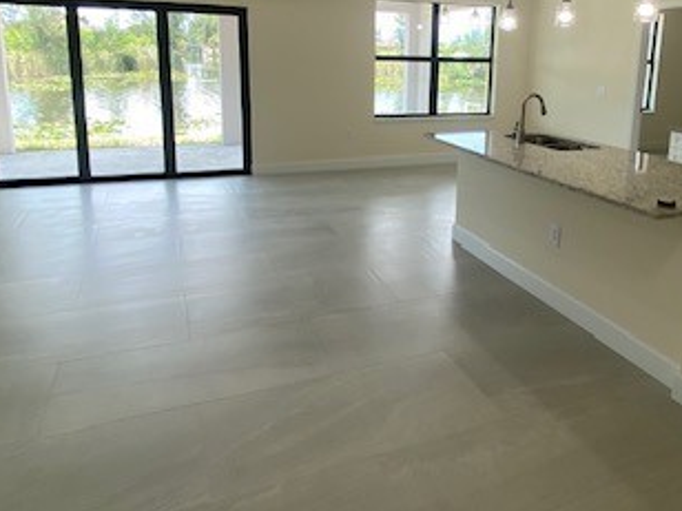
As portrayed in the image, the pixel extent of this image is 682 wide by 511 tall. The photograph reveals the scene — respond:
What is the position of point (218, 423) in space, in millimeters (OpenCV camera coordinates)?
(-476, 656, 2584)

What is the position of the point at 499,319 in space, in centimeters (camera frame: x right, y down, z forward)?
(96, 35, 334)

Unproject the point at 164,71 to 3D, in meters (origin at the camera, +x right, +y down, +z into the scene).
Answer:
(-1.96, -2.15, 6.45)

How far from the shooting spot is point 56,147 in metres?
6.75

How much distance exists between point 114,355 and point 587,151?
3.05 meters

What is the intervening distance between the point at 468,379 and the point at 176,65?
17.3 ft

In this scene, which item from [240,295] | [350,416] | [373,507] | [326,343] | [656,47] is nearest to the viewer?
[373,507]

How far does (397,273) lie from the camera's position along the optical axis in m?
4.01

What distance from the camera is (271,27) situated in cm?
646

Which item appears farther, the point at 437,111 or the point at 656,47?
the point at 437,111

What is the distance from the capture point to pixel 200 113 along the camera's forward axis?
22.5 ft

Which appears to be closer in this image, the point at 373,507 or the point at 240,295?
the point at 373,507

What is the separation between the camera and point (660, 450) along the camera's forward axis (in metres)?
2.28

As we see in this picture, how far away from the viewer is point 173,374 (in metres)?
2.94

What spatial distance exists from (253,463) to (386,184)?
4540 millimetres

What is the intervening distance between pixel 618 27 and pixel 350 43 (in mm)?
3224

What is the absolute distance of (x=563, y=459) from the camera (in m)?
2.27

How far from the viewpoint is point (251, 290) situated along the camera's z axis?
150 inches

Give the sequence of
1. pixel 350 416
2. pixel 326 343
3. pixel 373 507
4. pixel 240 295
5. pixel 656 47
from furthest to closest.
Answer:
1. pixel 656 47
2. pixel 240 295
3. pixel 326 343
4. pixel 350 416
5. pixel 373 507

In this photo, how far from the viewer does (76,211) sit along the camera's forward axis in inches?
221

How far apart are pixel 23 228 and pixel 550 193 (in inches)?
169

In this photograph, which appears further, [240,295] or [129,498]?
[240,295]

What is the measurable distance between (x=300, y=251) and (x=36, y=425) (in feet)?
7.11
